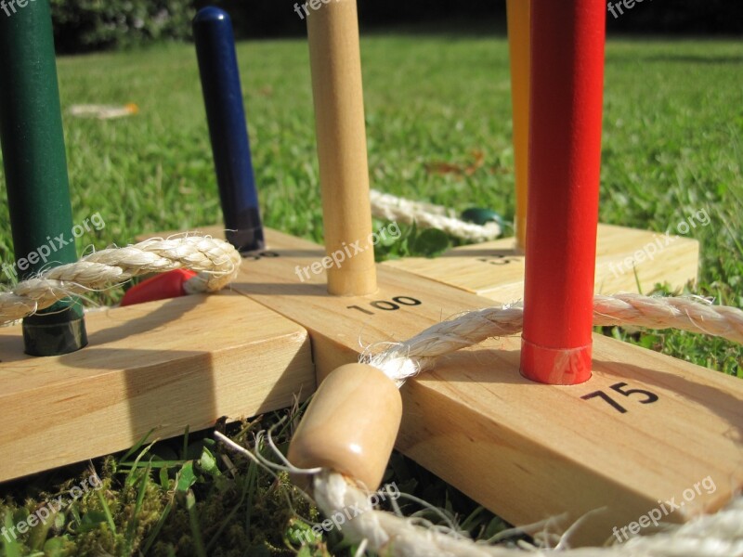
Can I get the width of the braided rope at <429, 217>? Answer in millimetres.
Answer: approx. 14 millimetres
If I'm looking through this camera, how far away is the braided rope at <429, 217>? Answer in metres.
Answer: approx. 0.706 metres
